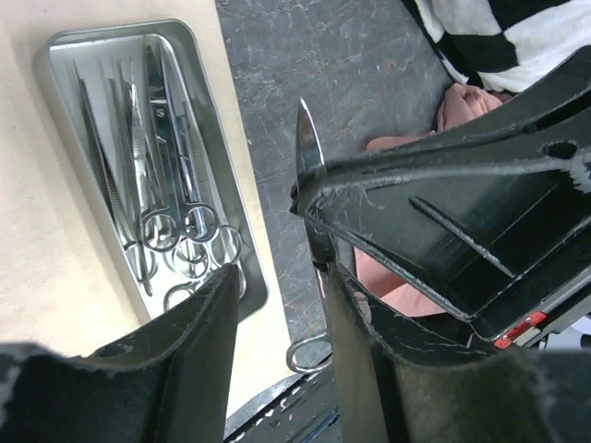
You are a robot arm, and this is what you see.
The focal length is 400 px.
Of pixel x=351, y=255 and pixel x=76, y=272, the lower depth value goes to pixel x=76, y=272.
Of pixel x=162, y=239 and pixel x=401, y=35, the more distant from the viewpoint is pixel x=401, y=35.
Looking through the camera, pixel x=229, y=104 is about 29.2 centimetres away.
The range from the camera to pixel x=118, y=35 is 23.5 centimetres.
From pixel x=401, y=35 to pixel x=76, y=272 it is 40.4 centimetres.
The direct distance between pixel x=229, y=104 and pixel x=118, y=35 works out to 8.5 centimetres.
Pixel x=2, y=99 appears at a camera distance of 19.8 centimetres.
